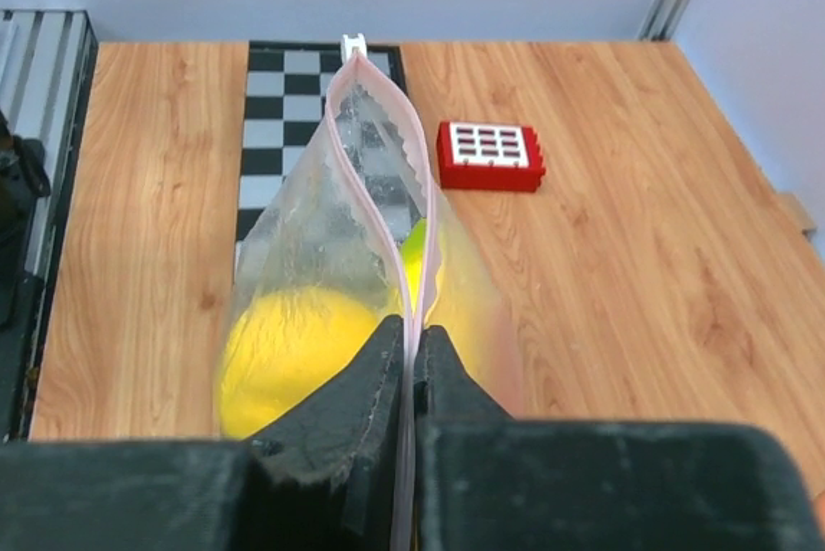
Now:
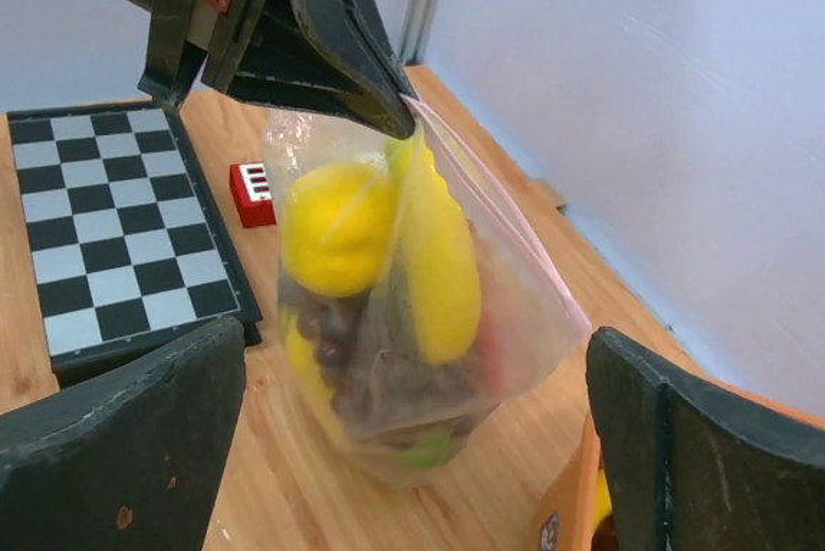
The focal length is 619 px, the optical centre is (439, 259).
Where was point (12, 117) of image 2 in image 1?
[253, 46]
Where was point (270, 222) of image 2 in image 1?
[469, 187]
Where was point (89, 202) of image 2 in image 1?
[300, 136]
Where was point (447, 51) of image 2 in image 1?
[701, 31]
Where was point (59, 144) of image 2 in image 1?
[287, 77]
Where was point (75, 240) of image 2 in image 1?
[279, 172]
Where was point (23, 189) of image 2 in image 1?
[247, 115]
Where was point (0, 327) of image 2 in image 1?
[202, 241]
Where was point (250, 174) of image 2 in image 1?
[459, 134]
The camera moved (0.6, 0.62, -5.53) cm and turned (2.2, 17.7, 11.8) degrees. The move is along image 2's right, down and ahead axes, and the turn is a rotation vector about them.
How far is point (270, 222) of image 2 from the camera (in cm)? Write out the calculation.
Same point in image 1: (469, 187)
Lens distortion: small
Corrected for the turn = (469, 187) rotated by (-2.2, -17.7, -11.8) degrees = (262, 224)
Shift in x = 262 - 270 = -8 px, too small to triangulate
Depth by eye ~ 64.2 cm
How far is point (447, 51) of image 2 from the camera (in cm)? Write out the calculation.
Same point in image 1: (701, 31)
Lens distortion: small
Corrected for the turn = (701, 31) rotated by (-2.2, -17.7, -11.8) degrees = (451, 45)
Shift in y = 45 - 51 = -6 px, too small to triangulate
Depth by eye ~ 91.4 cm
